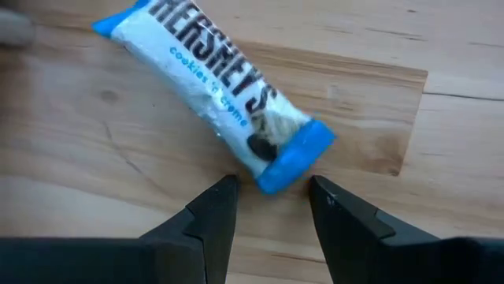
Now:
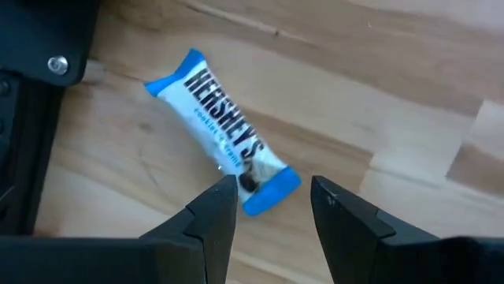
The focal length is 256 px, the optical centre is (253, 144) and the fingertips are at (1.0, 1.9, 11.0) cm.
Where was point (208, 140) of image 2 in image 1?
[196, 91]
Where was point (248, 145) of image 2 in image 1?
[255, 93]
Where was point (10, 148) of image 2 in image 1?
out of view
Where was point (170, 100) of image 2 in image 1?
[131, 38]
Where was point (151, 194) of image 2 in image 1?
[136, 188]
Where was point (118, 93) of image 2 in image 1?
[60, 55]
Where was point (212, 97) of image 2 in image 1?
[192, 28]
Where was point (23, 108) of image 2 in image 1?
out of view
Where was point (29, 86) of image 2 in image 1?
out of view
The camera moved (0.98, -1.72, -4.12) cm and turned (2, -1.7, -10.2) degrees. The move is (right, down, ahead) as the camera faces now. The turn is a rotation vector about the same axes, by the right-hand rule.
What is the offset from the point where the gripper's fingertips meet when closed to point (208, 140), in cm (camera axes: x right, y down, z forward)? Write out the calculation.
In image 1: (196, 91)
Lens distortion: small
Without the rotation = (196, 91) rotated by (-2, 1.7, 10.2) degrees = (214, 92)
Shift in y = 92 - 140 = -48 px
Pixels from centre = 92 - 144 = -52 px
Depth = (focal length · move down - pixels from centre · move ahead) / shift = (256 · (-1.72) - (-52) · (-4.12)) / (-48) = (-440.32 - 214.24) / (-48) = -654.56 / (-48) = 13.6 cm
Right of the camera = (x - centre x) · depth / focal length = (208 - 253) · 13.6 / 256 = -2.4 cm
Down from the camera = (y - centre y) · depth / focal length = (140 - 144) · 13.6 / 256 = -0.2 cm
Offset = (right, down, depth) - fingertips = (-2.4, -0.2, 13.6) - (1.0, 1.9, 11.0) = (-3.4, -2.1, 2.6) cm
Would closing now pinch that exact spot? no
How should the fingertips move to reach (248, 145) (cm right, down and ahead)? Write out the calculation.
In image 1: (255, 93)
Lens distortion: small
Without the rotation = (255, 93) rotated by (-2, 1.7, 10.2) degrees = (271, 104)
Shift in y = 104 - 145 = -41 px
Pixels from centre = 104 - 144 = -40 px
Depth = (focal length · move down - pixels from centre · move ahead) / shift = (256 · (-1.72) - (-40) · (-4.12)) / (-41) = (-440.32 - 164.8) / (-41) = -605.12 / (-41) = 14.8 cm
Right of the camera = (x - centre x) · depth / focal length = (248 - 253) · 14.8 / 256 = -0.3 cm
Down from the camera = (y - centre y) · depth / focal length = (145 - 144) · 14.8 / 256 = 0.1 cm
Offset = (right, down, depth) - fingertips = (-0.3, 0.1, 14.8) - (1.0, 1.9, 11.0) = (-1.3, -1.8, 3.8) cm
Would closing now pinch that exact spot? no
